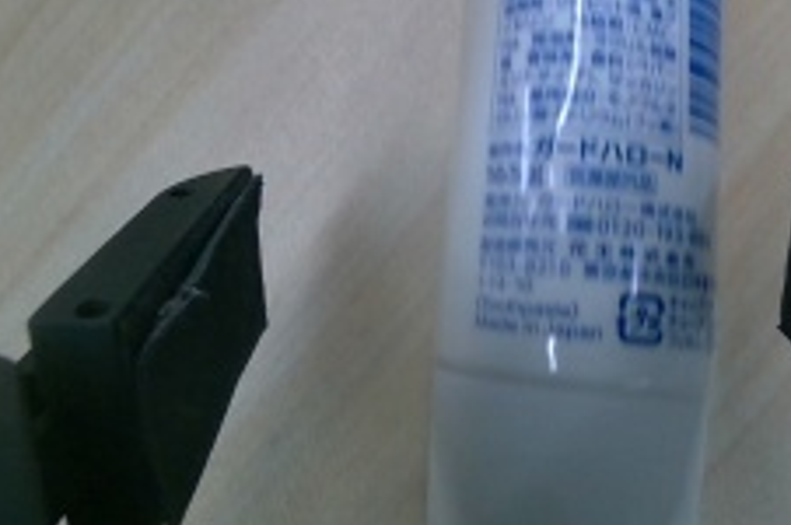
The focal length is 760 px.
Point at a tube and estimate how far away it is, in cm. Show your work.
Position in the image: (593, 134)
Opposite edges: (460, 159), (719, 168)
Size in the image = √((719 - 460)² + (168 - 159)²) = 259 px
True size ≈ 3.5 cm
Distance = focal length × true size / size in the image = 760 × 3.5 / 259 = 10.3 cm
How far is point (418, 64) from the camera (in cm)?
13.8
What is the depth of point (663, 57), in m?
0.100
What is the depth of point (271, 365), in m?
0.132
